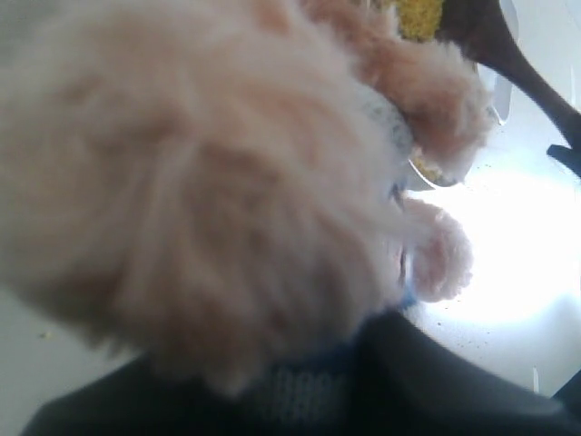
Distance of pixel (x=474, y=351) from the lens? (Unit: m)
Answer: 0.438
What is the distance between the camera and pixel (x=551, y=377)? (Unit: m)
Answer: 0.604
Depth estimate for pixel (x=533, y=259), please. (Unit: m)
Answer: 0.595
